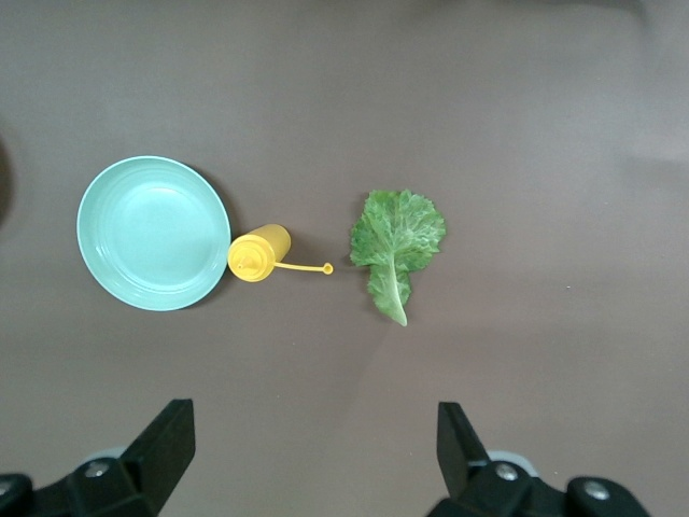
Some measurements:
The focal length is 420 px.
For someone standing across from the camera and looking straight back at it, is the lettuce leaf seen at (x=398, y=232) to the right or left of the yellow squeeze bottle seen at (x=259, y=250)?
Left
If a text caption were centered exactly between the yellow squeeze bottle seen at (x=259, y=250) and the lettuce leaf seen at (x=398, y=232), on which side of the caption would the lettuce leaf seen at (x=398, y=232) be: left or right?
Right
